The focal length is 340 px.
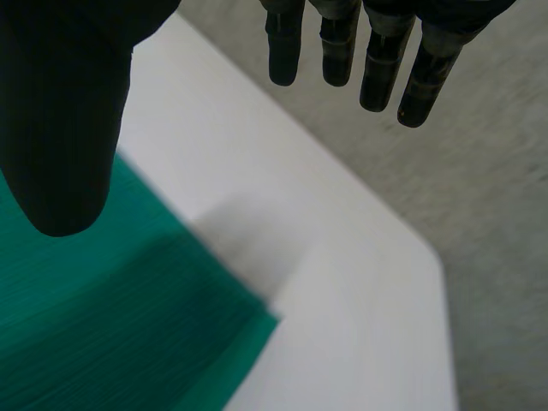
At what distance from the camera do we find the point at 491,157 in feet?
1.808

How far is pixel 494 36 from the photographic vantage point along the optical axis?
493 mm

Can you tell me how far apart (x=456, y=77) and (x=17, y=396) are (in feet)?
2.056

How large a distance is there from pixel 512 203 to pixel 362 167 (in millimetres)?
255

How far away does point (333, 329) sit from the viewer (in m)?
0.307

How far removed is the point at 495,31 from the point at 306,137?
0.326 metres

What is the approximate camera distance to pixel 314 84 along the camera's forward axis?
0.616 m

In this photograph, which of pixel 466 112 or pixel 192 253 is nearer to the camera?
pixel 192 253

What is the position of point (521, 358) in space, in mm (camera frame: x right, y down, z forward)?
(491, 306, 656)

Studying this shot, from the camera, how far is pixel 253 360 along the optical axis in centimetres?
23.8

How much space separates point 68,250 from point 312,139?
0.498 metres

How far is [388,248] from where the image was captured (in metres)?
0.503

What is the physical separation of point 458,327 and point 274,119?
0.558m

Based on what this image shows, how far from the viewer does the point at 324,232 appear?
41.5 centimetres

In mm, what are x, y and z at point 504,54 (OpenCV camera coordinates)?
(347, -221, 496)

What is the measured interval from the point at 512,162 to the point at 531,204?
80 millimetres

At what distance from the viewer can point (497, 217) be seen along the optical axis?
581mm

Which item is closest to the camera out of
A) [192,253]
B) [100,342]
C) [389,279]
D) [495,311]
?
[100,342]

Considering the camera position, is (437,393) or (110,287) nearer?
(110,287)

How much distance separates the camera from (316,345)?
28.1 centimetres

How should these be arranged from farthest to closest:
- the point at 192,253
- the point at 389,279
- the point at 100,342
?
the point at 389,279 → the point at 192,253 → the point at 100,342

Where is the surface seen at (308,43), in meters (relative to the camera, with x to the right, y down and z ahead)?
(0.067, -0.282, 0.594)
